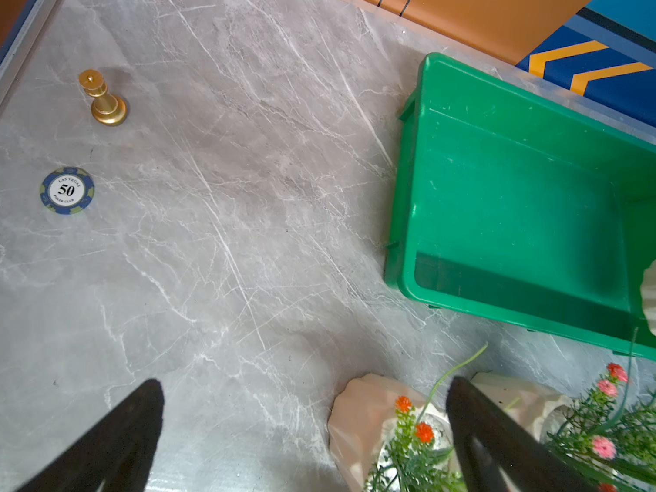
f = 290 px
Question: How far ahead of the fingertips is the white ribbed pot at pixel x=364, y=419, measured along the gripper's pointing direction (inches)? Round it.
Answer: 3 in

Question: Up or down from the gripper's aim in the wrist cam: how far to the white ribbed pot at pixel x=364, y=419 (inches)? Round it.
Answer: down: 5 in

Question: How big is the gap between the gripper tips and the blue poker chip at pixel x=68, y=188 (inches)? Round it.
Answer: 11 in

Question: quick check: the white ribbed pot at pixel x=364, y=419 left or right of the tool tip
Answer: right

